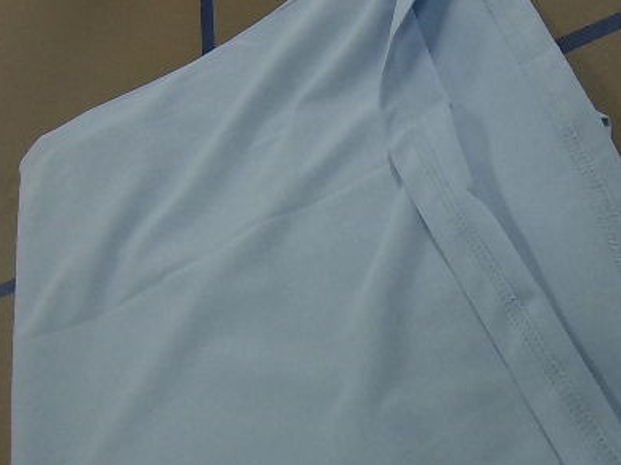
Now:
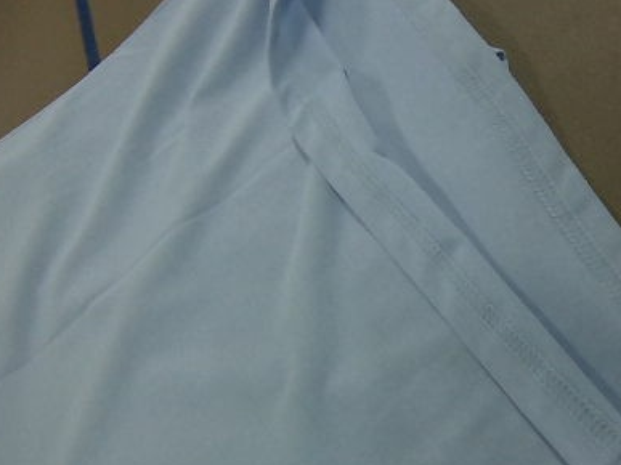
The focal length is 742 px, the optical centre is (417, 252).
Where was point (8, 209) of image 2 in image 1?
[105, 168]
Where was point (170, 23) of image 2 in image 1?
[289, 23]
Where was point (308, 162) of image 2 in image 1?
[401, 185]
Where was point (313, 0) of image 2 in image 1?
[431, 30]
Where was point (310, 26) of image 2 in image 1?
[424, 55]
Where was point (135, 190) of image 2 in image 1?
[229, 176]
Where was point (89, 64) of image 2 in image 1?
[203, 46]
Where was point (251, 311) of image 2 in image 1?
[320, 316]
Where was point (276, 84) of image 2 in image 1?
[384, 105]
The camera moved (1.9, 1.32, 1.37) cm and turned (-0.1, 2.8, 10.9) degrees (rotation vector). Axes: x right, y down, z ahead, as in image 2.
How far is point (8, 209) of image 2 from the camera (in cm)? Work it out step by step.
In image 1: (105, 168)
Lens distortion: small
With the camera's turn undone = (105, 168) rotated by (0.1, -2.8, -10.9) degrees = (51, 230)
Disparity in x = 51 - 8 = 43 px
Pixels from centre = 51 - 417 = -366 px
Depth = (focal length · move right - pixels from centre · move ahead) / disparity = (742 · 1.9 - (-366) · 1.37) / 43 = (1409.8 - (-501.42)) / 43 = 1911.22 / 43 = 44.4 cm
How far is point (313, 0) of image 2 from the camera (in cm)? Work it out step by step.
In image 1: (431, 30)
Lens distortion: small
With the camera's turn undone = (431, 30) rotated by (0.1, -2.8, -10.9) degrees = (352, 33)
Disparity in x = 352 - 313 = 39 px
Pixels from centre = 352 - 417 = -65 px
Depth = (focal length · move right - pixels from centre · move ahead) / disparity = (742 · 1.9 - (-65) · 1.37) / 39 = (1409.8 - (-89.05)) / 39 = 1498.85 / 39 = 38.4 cm
